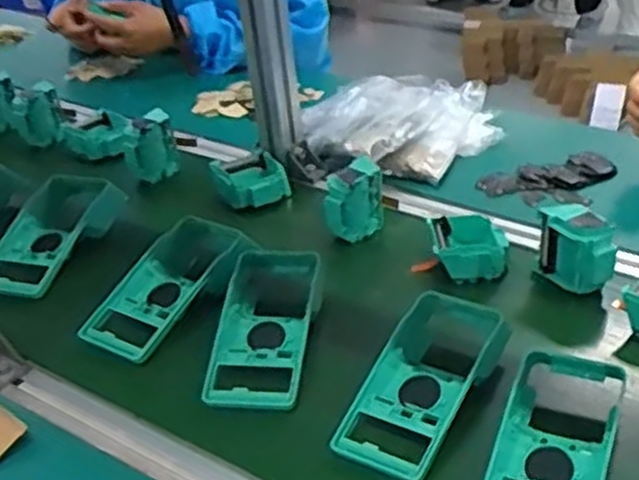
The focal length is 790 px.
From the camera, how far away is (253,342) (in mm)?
722

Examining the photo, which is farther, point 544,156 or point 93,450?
point 544,156

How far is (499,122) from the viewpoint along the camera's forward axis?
3.785ft

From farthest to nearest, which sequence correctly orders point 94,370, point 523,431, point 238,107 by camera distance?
point 238,107, point 94,370, point 523,431

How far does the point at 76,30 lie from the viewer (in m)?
1.453

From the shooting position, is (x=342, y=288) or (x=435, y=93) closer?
(x=342, y=288)

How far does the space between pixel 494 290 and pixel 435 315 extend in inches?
4.22

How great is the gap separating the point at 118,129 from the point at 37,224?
0.782 feet

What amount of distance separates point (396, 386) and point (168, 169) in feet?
1.832

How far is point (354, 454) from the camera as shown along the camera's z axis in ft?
1.974

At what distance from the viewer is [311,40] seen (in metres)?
1.461

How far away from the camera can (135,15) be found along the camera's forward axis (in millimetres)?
1463

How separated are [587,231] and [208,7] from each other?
901 millimetres

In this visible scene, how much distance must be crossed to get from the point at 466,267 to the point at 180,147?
18.29 inches

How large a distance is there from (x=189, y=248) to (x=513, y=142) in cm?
48.8

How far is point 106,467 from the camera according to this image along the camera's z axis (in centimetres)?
62.9

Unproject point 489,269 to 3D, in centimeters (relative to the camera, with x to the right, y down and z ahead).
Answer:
(17.5, 3.0, 80.0)

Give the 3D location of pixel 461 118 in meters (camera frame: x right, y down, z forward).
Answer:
(0.194, -0.163, 1.072)

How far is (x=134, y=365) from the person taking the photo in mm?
743

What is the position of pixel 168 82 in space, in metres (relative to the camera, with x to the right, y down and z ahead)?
(-0.255, -0.267, 1.415)

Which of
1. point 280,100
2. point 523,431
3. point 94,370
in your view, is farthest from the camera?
point 280,100

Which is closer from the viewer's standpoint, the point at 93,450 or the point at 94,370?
the point at 93,450

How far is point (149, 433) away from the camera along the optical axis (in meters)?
0.659
